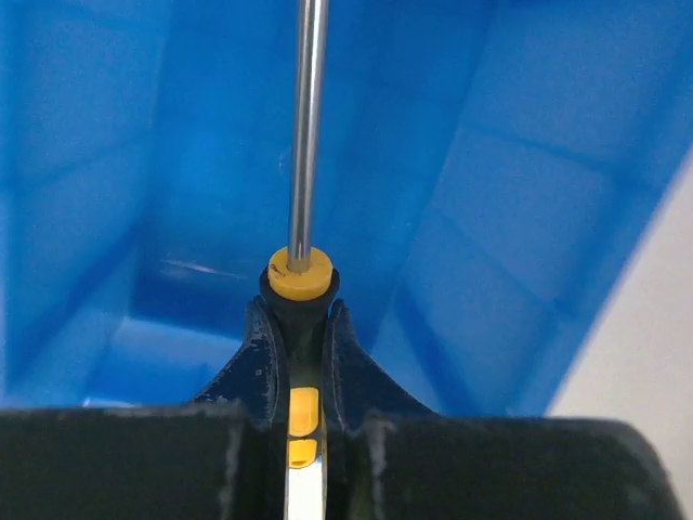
Question: At which pixel can you see a metal shaft, and how far away, in meters? If it isn't there, say unknown.
Answer: (306,131), 0.101 meters

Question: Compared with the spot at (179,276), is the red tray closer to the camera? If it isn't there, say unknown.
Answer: unknown

Question: Does the gap between the lens and the spot at (138,133) exceed 0.098 meters?
Answer: Yes

Question: Find the distance between the spot at (554,104) and the spot at (34,360). Measure in meters. Use a full sentence.
Answer: The direct distance between the spot at (554,104) and the spot at (34,360) works out to 0.183 meters.

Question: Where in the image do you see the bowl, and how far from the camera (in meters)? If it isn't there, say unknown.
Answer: unknown

